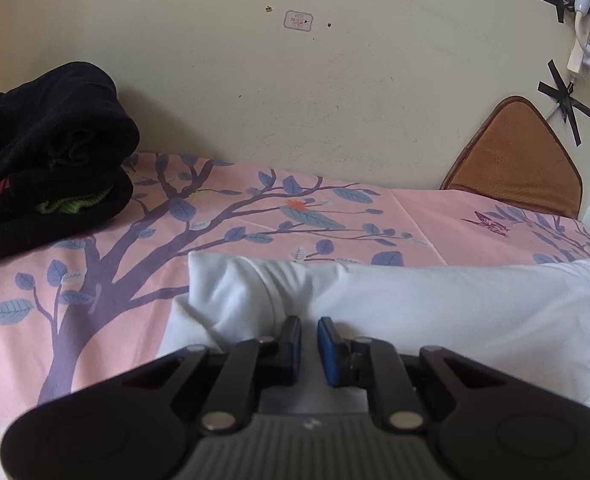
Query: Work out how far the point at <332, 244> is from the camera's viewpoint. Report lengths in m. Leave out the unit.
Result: 0.282
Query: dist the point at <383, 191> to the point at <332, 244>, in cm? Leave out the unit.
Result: 18.9
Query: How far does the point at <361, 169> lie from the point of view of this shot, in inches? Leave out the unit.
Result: 17.4
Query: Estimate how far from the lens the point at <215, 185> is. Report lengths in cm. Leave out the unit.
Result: 35.9
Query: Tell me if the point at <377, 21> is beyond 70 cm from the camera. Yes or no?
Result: no
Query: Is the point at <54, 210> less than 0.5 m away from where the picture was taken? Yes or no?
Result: yes
